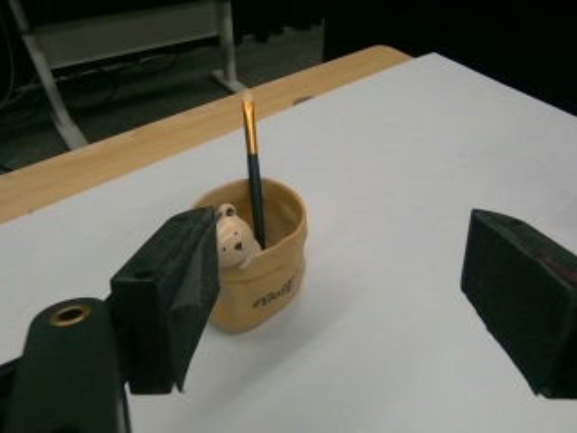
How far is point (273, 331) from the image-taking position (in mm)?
279

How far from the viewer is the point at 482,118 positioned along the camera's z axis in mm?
483

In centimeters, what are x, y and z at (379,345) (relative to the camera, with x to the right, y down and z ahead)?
(6.4, 9.1, 27.4)

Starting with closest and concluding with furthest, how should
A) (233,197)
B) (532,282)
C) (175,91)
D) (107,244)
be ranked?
(532,282) → (233,197) → (107,244) → (175,91)

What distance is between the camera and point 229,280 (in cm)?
23.5

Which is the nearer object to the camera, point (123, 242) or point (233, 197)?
point (233, 197)

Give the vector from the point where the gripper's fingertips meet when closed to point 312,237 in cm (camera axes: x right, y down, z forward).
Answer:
(0.8, 1.1, 22.9)

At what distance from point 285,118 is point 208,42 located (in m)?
1.772

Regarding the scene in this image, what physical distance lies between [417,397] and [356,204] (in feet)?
0.583

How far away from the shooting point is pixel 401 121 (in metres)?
0.471

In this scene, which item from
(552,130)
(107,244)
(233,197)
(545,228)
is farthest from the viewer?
(552,130)

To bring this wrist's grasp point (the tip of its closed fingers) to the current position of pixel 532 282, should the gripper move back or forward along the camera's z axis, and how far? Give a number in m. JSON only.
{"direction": "back", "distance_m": 0.040}

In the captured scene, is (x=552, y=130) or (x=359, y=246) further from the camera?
(x=552, y=130)

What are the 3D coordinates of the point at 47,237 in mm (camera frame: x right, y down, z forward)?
(-202, 18, 335)

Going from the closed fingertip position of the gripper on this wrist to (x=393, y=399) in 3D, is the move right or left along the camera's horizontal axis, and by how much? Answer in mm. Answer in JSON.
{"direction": "right", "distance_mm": 54}

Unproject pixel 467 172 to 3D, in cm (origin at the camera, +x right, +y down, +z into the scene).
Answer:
(19.1, -4.7, 40.9)

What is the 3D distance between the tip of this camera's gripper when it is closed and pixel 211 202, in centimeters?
16.9

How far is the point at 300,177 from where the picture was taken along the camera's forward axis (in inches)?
15.57

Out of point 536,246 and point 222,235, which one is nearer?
point 536,246

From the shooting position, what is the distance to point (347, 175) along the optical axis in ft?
1.309

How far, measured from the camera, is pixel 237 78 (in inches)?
75.07

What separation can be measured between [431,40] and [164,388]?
3.723ft

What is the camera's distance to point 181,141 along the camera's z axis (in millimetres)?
466

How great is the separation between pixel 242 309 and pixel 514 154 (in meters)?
0.362

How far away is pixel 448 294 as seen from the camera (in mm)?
304

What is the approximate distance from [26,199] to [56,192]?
0.027 m

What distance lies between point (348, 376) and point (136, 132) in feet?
1.225
